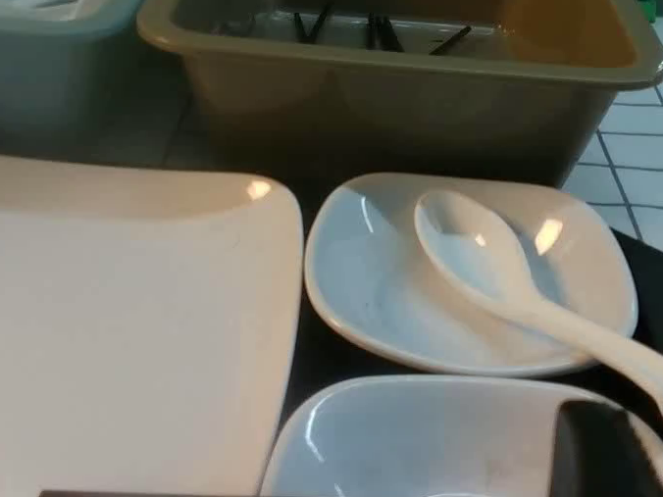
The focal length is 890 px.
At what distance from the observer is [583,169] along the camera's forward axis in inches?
19.32

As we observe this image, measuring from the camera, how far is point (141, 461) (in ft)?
0.969

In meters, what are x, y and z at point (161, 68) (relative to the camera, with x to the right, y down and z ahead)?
(-0.102, -0.109, 0.540)

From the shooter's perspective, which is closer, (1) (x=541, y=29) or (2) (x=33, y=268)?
(2) (x=33, y=268)

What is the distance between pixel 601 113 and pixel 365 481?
206 mm

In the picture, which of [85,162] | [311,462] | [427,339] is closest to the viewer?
[311,462]

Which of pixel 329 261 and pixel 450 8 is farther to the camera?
pixel 450 8

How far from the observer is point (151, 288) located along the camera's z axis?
0.366 m

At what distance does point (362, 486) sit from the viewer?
28.2cm

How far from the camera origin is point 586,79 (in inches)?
14.35

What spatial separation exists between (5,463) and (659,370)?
0.212 meters

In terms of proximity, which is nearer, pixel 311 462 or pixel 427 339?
pixel 311 462

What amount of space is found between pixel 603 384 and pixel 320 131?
171mm

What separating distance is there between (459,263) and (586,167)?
163 mm

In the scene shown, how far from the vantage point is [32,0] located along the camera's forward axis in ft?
2.049

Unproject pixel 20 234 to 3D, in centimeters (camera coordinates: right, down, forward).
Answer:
(-13.5, -0.6, 39.3)

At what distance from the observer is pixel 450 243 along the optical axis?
1.243 ft

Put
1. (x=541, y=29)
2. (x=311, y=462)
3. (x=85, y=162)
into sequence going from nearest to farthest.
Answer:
(x=311, y=462)
(x=85, y=162)
(x=541, y=29)

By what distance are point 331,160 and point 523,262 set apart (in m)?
0.108

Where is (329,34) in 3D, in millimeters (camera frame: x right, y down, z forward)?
(-2, -149, 616)

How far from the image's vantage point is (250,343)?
33.8 cm

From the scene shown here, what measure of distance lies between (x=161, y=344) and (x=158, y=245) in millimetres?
62

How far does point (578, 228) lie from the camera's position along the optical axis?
1.218 feet
